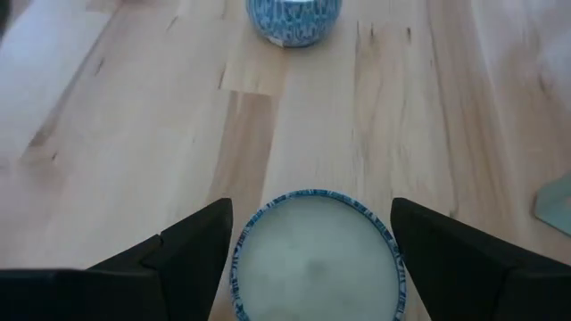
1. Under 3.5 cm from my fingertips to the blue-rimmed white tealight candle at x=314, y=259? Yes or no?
Yes.
